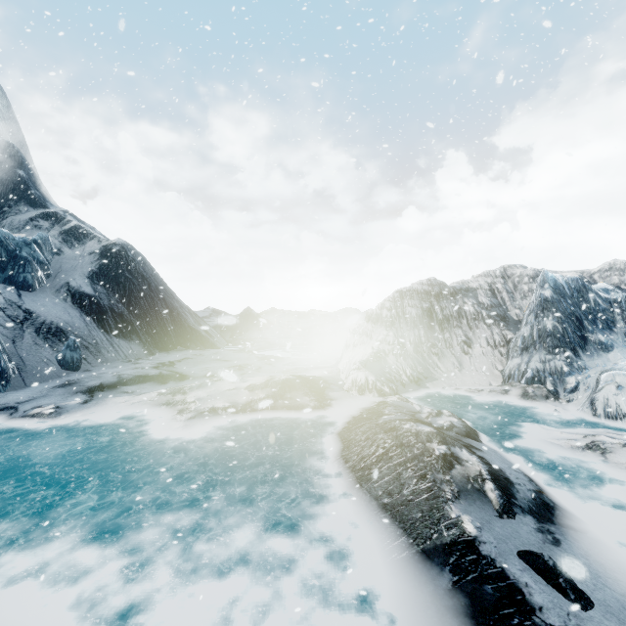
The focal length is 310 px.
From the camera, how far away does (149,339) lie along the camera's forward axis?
25.4m

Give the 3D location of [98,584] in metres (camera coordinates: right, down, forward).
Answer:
(-3.27, 4.14, 4.77)

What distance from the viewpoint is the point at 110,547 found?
5543mm

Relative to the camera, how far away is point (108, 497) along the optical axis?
7043mm

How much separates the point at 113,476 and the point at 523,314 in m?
19.3

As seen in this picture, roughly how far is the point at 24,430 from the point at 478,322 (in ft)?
66.7

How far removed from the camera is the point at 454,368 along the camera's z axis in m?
15.1

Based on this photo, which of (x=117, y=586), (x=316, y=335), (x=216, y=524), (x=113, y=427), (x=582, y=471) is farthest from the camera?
(x=316, y=335)

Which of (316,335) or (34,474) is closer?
(34,474)

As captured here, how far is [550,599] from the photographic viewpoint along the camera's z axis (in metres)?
3.79

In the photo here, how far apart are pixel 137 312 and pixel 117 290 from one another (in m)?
2.57

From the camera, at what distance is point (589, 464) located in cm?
737

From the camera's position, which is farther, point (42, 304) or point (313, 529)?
point (42, 304)

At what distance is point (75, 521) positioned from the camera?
6.27 m

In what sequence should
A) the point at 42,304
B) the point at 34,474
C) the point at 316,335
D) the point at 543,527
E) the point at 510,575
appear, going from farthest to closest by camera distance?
the point at 316,335, the point at 42,304, the point at 34,474, the point at 543,527, the point at 510,575

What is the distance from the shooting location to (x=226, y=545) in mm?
5457

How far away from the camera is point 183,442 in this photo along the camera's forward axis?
949 cm

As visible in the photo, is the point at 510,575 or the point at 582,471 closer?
the point at 510,575

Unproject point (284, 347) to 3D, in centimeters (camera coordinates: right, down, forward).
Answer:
(-275, 331, 2980)

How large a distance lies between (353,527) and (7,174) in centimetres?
4792

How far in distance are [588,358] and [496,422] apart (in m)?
6.05

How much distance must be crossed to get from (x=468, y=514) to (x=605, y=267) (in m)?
20.4

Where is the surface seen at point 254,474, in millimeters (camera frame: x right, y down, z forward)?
(-1437, 3996, 7727)
